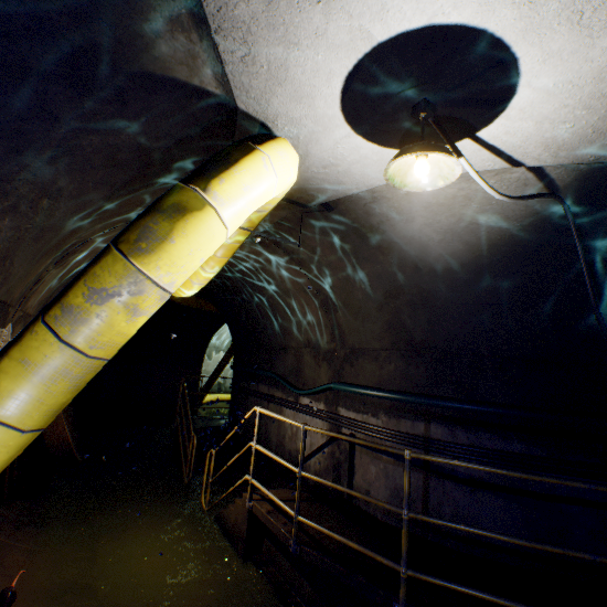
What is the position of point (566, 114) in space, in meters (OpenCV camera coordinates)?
(1.77, -1.27, 2.32)

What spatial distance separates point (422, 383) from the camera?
15.4 feet

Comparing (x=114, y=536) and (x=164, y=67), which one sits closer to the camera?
(x=164, y=67)

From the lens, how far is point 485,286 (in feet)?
13.4

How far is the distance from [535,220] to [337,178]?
6.69 feet

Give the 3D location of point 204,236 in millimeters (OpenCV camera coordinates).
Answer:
(-547, -373, 1957)

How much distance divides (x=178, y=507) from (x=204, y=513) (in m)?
0.88

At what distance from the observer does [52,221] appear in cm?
303

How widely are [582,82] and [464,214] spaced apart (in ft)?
5.46

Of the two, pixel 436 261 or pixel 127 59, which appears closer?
pixel 127 59

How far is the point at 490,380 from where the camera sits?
4265mm

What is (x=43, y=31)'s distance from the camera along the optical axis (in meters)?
1.82

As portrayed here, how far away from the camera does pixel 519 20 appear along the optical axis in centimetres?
173

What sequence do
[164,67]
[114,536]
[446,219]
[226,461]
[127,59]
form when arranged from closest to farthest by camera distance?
[127,59], [164,67], [446,219], [114,536], [226,461]

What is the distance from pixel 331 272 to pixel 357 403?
6.80ft

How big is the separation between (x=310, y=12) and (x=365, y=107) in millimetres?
768

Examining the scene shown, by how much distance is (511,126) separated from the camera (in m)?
2.48

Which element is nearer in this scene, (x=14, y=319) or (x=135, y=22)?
(x=135, y=22)

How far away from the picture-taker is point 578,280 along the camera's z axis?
3.78 meters

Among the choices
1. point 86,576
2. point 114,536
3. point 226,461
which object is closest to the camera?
point 86,576

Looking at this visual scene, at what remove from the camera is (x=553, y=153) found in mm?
2740

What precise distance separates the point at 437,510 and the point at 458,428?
1017 mm

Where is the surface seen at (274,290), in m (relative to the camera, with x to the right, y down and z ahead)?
(-0.58, -0.26, 7.07)
